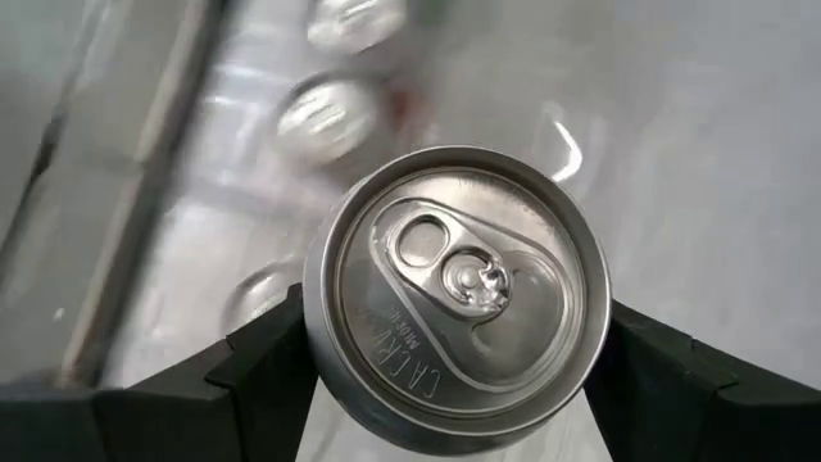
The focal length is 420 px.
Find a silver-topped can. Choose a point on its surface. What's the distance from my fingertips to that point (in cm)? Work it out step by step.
Where the fingertips would meet: pixel (451, 307), depth ≈ 11.0 cm
Silver-topped can: pixel (457, 284), depth ≈ 8.8 cm
Forward = object depth - fingertip depth = 8.8 - 11.0 = -2.2 cm
Right of the fingertips ≈ -0.1 cm
Down from the fingertips ≈ -0.9 cm
Straight-line distance = sqrt(forward^2 + right^2 + down^2) = sqrt((-2.2)^2 + (-0.1)^2 + (-0.9)^2) = 2.4 cm
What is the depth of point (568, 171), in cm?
33.3
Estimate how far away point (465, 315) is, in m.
0.09
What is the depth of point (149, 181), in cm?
38.6
